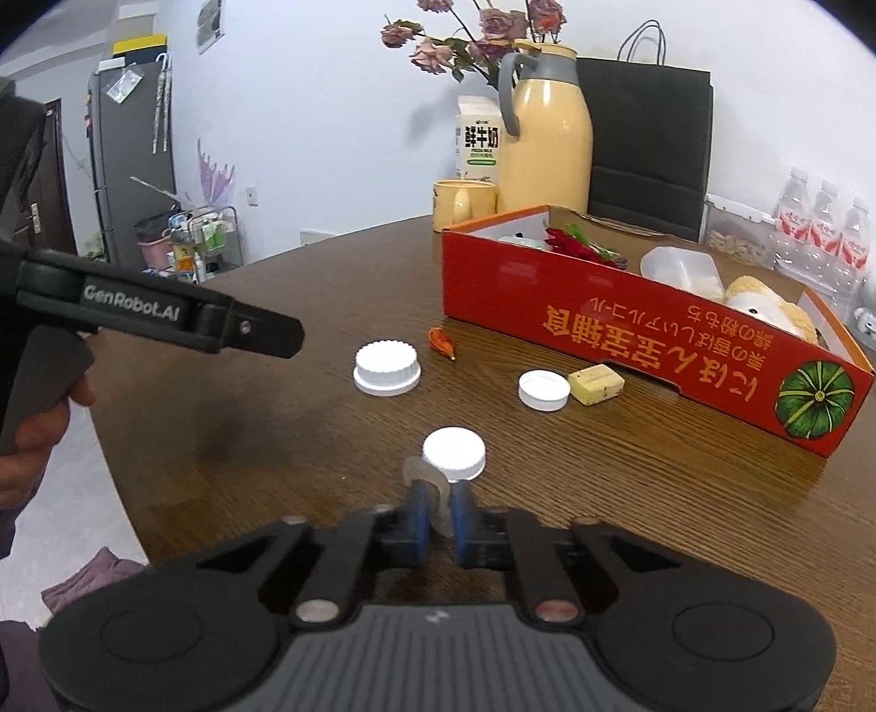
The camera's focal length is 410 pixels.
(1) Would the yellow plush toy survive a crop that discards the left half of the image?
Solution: yes
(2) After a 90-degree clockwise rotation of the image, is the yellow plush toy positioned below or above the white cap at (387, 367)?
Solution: below
